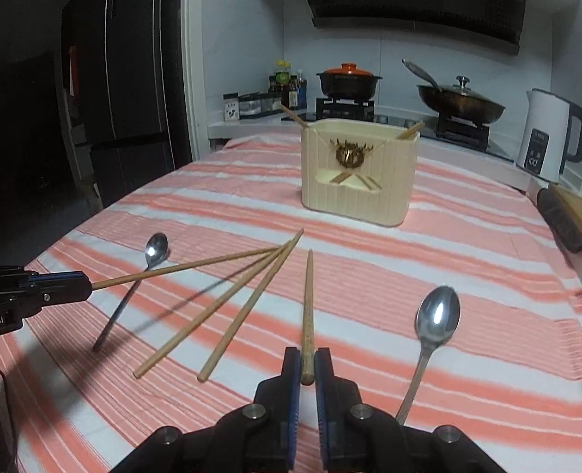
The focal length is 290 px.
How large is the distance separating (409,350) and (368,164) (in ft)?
0.792

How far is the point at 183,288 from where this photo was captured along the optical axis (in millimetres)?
287

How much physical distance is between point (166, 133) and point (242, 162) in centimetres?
53.3

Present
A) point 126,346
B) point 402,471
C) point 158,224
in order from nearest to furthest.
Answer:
1. point 402,471
2. point 126,346
3. point 158,224

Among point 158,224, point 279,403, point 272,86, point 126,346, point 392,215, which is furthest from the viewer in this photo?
point 272,86

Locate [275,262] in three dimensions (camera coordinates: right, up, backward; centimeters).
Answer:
(-1.7, -2.9, -31.6)

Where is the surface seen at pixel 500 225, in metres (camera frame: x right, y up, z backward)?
(0.353, 0.034, -0.388)

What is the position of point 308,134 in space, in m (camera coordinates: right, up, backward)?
(0.023, 0.143, -0.379)

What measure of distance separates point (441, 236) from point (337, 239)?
0.497 ft

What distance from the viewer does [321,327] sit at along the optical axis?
235mm

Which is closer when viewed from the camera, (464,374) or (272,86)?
(464,374)

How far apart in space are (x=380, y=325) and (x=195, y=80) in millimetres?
951

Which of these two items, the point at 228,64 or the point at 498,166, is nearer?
the point at 498,166

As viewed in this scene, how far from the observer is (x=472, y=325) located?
221mm

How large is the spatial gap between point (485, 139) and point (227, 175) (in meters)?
0.807

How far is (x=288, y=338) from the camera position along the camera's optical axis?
0.741 feet

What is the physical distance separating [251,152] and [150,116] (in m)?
0.589

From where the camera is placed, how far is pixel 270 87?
1187mm

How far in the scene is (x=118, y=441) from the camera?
0.449 feet

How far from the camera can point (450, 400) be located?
0.161 m

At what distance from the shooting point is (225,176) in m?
0.588

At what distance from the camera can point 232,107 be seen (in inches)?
37.24

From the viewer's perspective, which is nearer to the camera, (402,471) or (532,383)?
(402,471)
